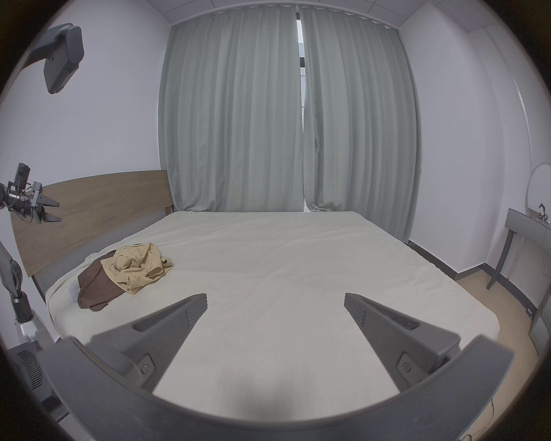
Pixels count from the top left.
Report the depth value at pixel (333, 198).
~140cm.
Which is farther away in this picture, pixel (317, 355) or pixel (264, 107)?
Pixel (264, 107).
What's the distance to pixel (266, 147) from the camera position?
~130cm.
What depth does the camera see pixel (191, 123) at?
~122cm.
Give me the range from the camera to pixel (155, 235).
~86cm.
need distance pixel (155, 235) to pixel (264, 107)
~140cm.
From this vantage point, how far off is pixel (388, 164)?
~122cm.
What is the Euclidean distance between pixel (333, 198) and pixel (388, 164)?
~70cm.
